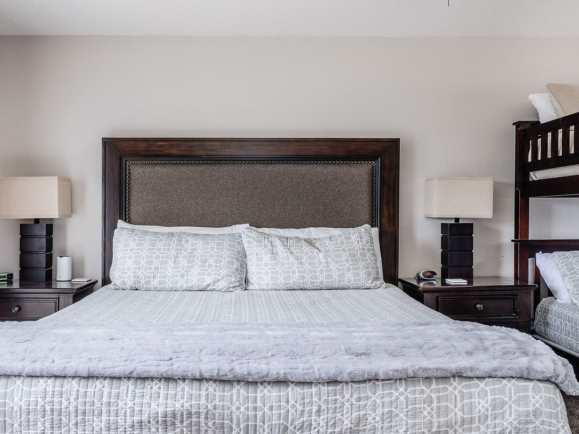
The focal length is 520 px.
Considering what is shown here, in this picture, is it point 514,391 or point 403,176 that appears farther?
point 403,176

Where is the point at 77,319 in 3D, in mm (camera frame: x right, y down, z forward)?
(-870, 423, 2135)

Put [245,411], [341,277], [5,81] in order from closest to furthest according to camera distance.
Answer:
[245,411] → [341,277] → [5,81]

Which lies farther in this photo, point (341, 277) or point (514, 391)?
point (341, 277)

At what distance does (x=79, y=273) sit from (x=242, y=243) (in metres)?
1.25

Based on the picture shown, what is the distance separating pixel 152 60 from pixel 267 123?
2.97 feet

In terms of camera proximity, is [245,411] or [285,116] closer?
[245,411]

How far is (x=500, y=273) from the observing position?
147 inches

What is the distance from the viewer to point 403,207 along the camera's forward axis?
3682 mm

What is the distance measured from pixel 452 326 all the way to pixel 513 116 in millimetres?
2445

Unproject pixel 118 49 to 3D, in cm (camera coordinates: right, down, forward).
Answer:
(-118, -115, 362)

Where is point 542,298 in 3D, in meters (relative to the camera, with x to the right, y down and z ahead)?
(1.79, 0.58, 3.68)

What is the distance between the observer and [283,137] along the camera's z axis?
3.59 meters

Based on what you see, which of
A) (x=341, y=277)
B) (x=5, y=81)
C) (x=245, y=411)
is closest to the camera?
(x=245, y=411)

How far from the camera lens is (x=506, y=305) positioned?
3.25 m

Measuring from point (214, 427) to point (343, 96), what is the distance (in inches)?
107

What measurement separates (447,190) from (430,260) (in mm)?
562

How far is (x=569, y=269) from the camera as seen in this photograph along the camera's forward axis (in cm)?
330

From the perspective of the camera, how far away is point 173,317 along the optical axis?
2.21 m

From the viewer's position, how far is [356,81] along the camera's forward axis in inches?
145

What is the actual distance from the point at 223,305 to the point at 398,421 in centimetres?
129

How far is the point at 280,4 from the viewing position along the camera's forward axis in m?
3.08

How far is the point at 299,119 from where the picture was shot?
3.65 meters
